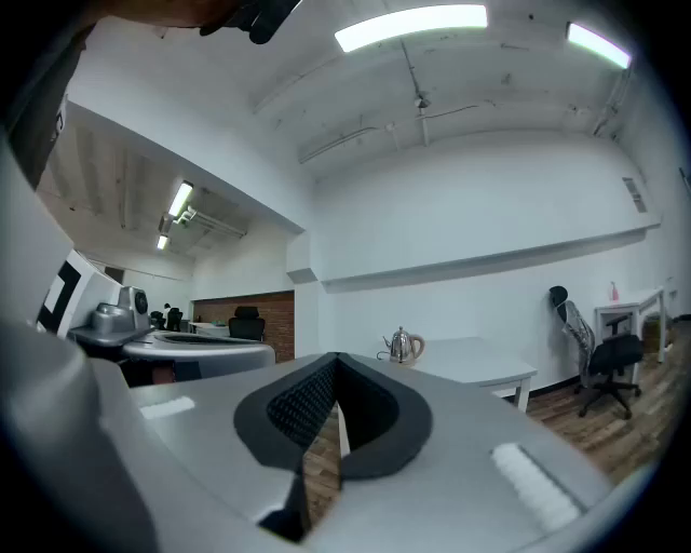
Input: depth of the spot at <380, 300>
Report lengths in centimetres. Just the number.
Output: 173
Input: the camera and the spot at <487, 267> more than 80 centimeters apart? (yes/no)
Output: yes
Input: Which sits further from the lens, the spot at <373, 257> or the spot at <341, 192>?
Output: spot at <341, 192>
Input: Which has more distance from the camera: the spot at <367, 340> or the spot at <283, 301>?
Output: spot at <283, 301>
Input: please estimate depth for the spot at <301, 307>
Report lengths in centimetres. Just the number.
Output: 197
